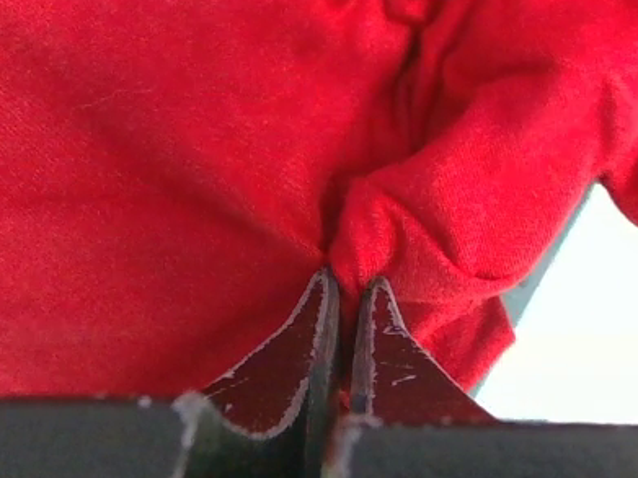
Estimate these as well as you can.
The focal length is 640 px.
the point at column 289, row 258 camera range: 16cm
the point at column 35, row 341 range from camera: 16cm
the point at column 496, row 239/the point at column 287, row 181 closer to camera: the point at column 496, row 239
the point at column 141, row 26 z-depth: 14cm
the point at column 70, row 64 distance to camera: 14cm
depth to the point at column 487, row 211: 13cm
